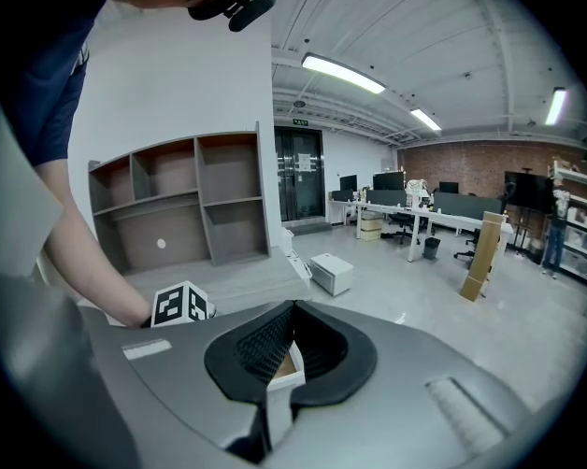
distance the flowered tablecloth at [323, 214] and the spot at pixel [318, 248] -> No flowered tablecloth visible
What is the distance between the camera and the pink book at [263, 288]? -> No pink book in this image
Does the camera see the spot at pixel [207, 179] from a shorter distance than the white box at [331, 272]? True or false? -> True
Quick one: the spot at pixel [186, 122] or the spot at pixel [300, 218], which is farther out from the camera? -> The spot at pixel [300, 218]
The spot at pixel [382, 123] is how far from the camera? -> 101.0 inches
